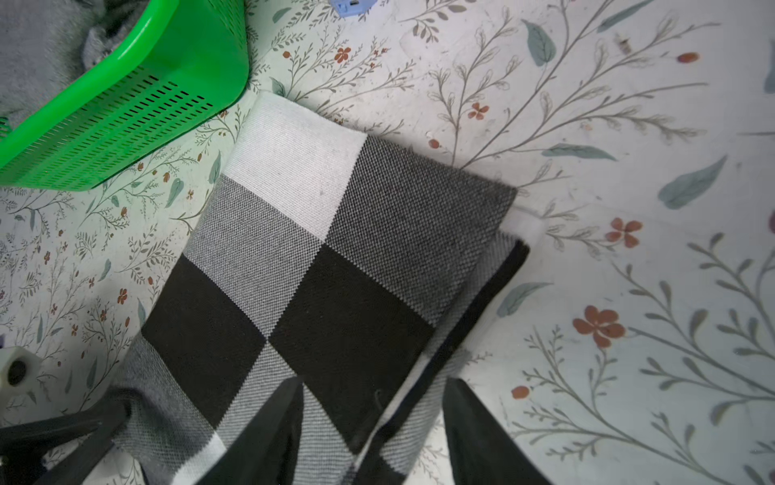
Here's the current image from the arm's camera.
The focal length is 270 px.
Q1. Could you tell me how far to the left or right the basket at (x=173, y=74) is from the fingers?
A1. Best guess: 6.6 in left.

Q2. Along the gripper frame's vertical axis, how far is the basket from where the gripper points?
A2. That's 4.0 in up, gripper frame.

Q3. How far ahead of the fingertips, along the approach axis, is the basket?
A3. Close to 7.4 in.

